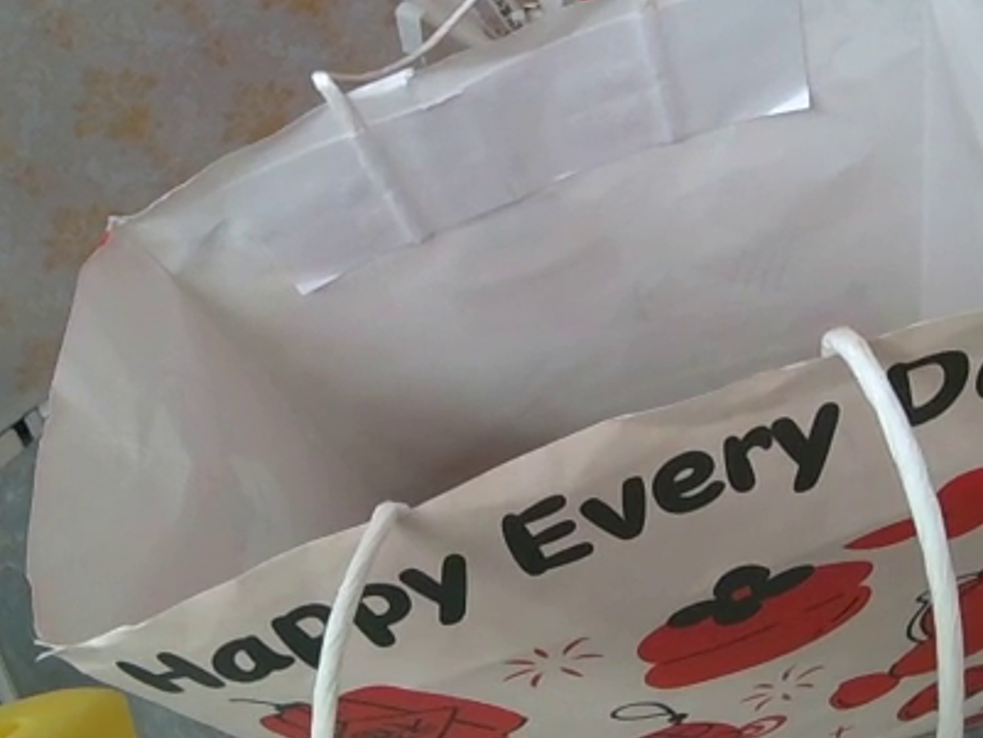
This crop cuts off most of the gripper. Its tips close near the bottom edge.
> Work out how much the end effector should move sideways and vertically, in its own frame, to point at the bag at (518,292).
left: 0.017 metres; down: 0.035 metres
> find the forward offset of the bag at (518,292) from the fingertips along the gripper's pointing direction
about 0.207 metres
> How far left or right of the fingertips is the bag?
left: 0.017 metres
